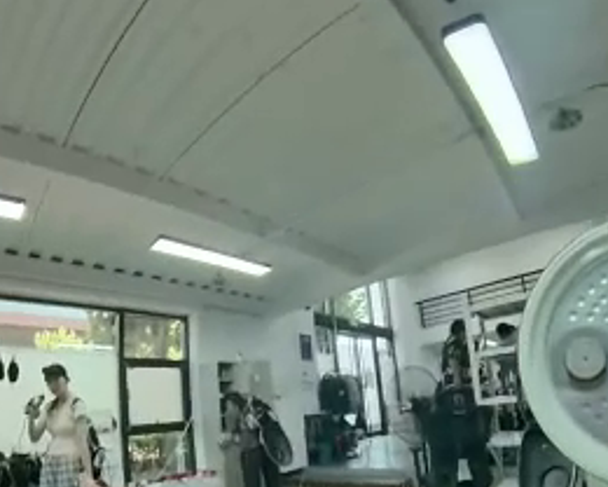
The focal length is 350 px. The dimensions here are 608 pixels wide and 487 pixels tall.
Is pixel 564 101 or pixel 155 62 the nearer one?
pixel 155 62

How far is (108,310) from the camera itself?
404.2 centimetres

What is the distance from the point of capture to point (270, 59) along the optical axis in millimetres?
1936

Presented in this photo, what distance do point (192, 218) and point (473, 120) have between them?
7.279 feet

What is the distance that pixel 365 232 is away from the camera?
379.8cm

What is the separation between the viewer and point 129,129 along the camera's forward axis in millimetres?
2249

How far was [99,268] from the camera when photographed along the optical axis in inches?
152.09

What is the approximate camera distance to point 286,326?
552.4cm

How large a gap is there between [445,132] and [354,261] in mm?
2167

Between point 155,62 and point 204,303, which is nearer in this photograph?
point 155,62

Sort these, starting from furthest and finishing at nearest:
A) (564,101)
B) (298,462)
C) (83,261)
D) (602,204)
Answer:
(298,462), (83,261), (602,204), (564,101)

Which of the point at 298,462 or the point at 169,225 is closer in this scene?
the point at 169,225

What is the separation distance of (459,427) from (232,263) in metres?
2.40

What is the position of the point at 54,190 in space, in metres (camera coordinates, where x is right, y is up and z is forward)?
(-1.883, 0.501, 2.563)

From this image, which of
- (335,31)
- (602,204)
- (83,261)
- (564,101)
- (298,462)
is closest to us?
(335,31)

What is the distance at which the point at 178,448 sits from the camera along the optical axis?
3.87m

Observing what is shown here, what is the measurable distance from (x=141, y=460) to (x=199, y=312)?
6.632ft

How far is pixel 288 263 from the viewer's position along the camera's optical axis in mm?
4220

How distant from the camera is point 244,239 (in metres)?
3.46

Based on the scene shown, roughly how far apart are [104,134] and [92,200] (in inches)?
29.28

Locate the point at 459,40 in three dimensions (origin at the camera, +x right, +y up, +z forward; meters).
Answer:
(0.631, 0.912, 1.457)

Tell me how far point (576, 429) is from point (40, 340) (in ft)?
14.76

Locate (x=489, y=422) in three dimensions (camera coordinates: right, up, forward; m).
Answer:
(1.373, -1.247, 2.129)
